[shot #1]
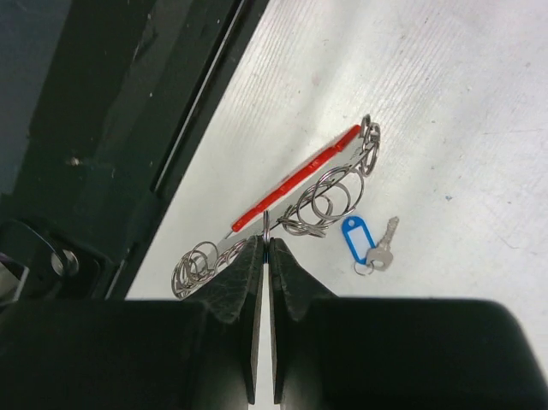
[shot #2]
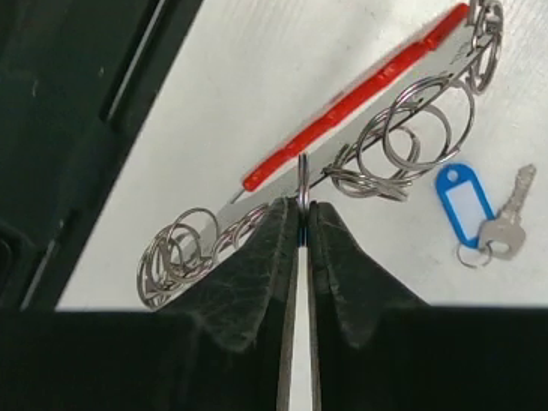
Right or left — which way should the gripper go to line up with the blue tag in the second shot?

Right.

